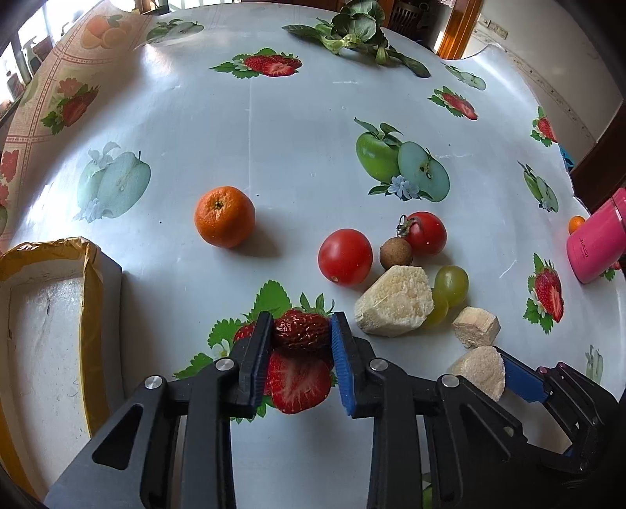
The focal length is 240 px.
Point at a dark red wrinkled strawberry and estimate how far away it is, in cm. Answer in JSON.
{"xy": [300, 330], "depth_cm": 10.9}
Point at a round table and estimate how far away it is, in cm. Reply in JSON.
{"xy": [273, 129], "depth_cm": 17.0}
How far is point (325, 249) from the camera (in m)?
0.128
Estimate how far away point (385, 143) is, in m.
0.180
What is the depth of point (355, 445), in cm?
10.1
